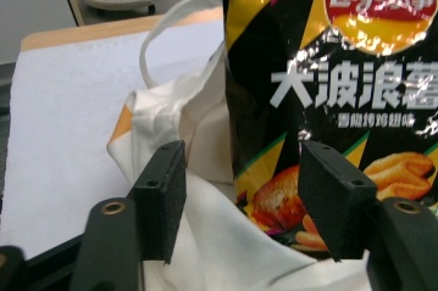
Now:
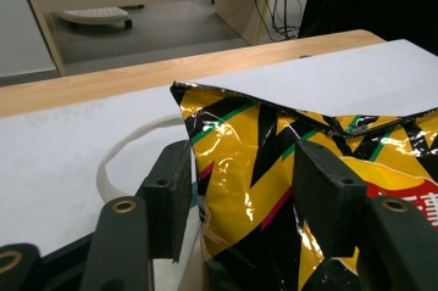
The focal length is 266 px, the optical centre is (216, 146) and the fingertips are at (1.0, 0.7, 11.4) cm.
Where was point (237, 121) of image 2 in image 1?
out of view
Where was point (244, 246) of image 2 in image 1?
[256, 26]
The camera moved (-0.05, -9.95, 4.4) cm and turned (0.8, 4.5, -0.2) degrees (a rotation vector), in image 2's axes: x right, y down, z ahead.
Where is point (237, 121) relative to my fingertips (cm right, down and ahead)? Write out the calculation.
Match in image 1: out of view, so can't triangulate
Depth ≈ 12.2 cm
Right of the camera = (x − centre x) × depth / focal length = (237 − 216) × 12.2 / 266 = 1.0 cm
Down from the camera = (y − centre y) × depth / focal length = (121 − 146) × 12.2 / 266 = -1.1 cm
From the fingertips = (right, down, depth) − fingertips = (1.0, -1.1, 12.2) − (1.0, 0.7, 11.4) = (0.0, -1.8, 0.8) cm
Would the fingertips close on that exact spot? maybe
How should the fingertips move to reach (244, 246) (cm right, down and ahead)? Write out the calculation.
Match in image 1: (256, 26)
Lens distortion: small
Without the rotation = (256, 26) rotated by (-0.8, -4.5, 0.2) degrees = (235, 32)
Parallax in y = 32 − 246 = -214 px
Pixels from centre = 32 − 146 = -114 px
Depth = (focal length × move down − pixels from centre × move ahead) / parallax = (266 × (-9.95) − (-114) × 4.4) / (-214) = (-2646.7 − (-501.6)) / (-214) = -2145.1 / (-214) = 10.0 cm
Right of the camera = (x − centre x) × depth / focal length = (244 − 216) × 10.0 / 266 = 1.1 cm
Down from the camera = (y − centre y) × depth / focal length = (246 − 146) × 10.0 / 266 = 3.8 cm
From the fingertips = (right, down, depth) − fingertips = (1.1, 3.8, 10.0) − (1.0, 0.7, 11.4) = (0.1, 3.1, -1.4) cm
Would the fingertips close on that exact spot? no
